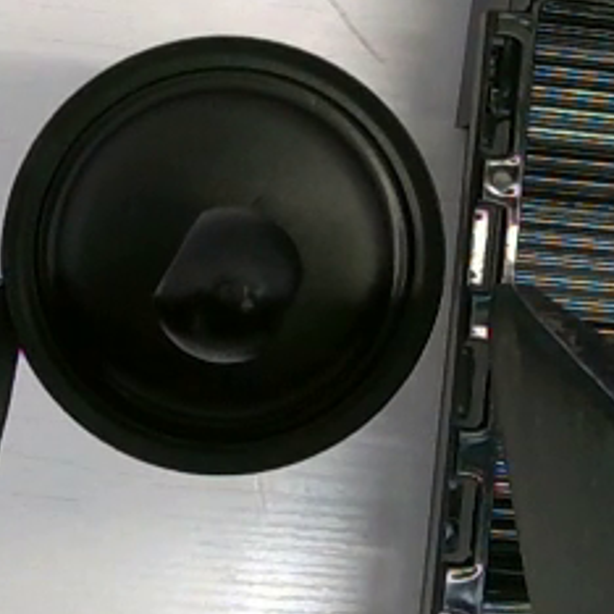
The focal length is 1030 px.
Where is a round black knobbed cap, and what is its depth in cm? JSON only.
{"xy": [226, 234], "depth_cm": 13.4}
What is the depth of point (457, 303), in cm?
20.6
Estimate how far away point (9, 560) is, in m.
0.25
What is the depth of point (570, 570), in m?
0.11
